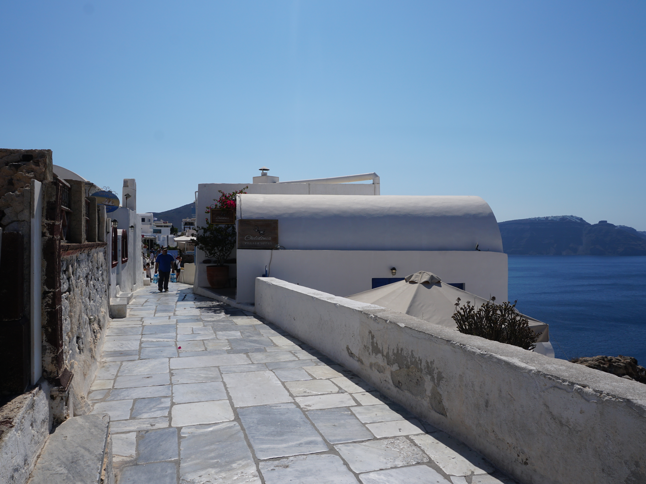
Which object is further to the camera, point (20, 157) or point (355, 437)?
point (355, 437)

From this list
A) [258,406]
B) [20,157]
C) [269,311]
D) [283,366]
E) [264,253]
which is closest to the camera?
[20,157]

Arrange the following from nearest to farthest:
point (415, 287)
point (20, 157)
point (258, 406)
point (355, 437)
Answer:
point (20, 157) → point (355, 437) → point (258, 406) → point (415, 287)

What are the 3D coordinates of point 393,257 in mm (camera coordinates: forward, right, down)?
(12258, 1899, 425)

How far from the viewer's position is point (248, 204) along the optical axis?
12.1m

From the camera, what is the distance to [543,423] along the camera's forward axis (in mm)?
2591

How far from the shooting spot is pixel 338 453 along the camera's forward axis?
3.21m

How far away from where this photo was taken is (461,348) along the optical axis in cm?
334

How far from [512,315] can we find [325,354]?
8.69 ft

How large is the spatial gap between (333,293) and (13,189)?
9.74m

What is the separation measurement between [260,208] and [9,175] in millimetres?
9215

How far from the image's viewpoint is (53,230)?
119 inches

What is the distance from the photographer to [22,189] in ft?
8.88

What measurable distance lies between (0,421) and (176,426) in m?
1.72

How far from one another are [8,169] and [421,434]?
3.41 meters

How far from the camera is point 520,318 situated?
19.9ft

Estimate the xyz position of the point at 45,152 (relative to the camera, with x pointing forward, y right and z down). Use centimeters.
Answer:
(303, -184, -59)

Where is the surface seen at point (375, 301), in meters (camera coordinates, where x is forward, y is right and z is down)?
(7.57, 0.88, 1.00)

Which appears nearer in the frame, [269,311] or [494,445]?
[494,445]

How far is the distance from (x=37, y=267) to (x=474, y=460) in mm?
3087

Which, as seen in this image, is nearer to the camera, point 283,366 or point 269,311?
point 283,366

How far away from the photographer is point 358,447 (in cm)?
332

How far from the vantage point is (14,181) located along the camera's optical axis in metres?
2.77
